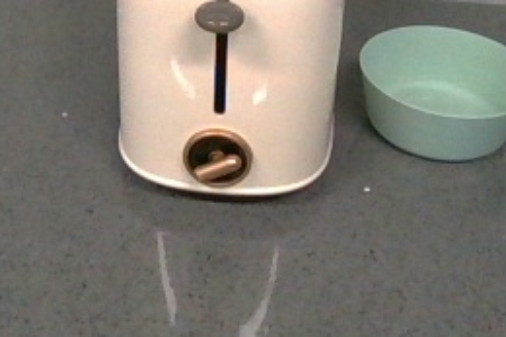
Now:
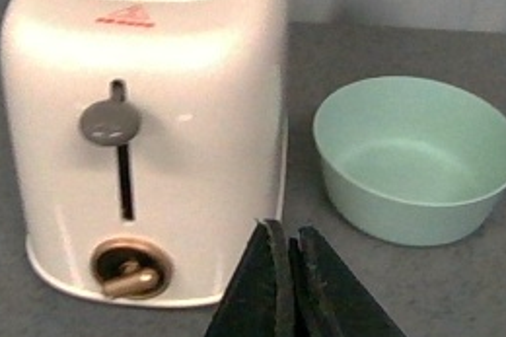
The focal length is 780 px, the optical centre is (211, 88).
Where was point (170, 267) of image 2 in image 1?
[251, 157]
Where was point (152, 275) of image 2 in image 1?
[237, 161]
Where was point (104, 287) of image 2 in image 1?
[193, 173]
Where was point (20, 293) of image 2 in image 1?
[113, 189]
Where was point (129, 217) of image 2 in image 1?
[220, 109]
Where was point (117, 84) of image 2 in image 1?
out of view
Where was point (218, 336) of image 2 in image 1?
on the gripper
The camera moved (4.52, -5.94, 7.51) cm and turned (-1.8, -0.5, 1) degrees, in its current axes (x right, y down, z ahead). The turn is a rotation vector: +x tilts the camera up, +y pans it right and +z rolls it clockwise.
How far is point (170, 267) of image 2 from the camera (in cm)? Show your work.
Match in image 1: (251, 157)
Lens distortion: small
With the camera's turn undone = (251, 157) rotated by (1.8, 0.5, -1) degrees = (259, 132)
Shift in y = 132 - 267 = -135 px
Pixels from centre = 132 - 88 = 44 px
Depth = (focal length × move down - pixels from centre × move ahead) / shift = (780 × (-5.94) - 44 × 7.51) / (-135) = (-4633.2 - 330.44) / (-135) = -4963.64 / (-135) = 36.8 cm
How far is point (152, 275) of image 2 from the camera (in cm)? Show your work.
Match in image 1: (237, 161)
Lens distortion: small
With the camera's turn undone = (237, 161) rotated by (1.8, 0.5, -1) degrees = (245, 136)
Shift in y = 136 - 275 = -139 px
Pixels from centre = 136 - 88 = 48 px
Depth = (focal length × move down - pixels from centre × move ahead) / shift = (780 × (-5.94) - 48 × 7.51) / (-139) = (-4633.2 - 360.48) / (-139) = -4993.68 / (-139) = 35.9 cm
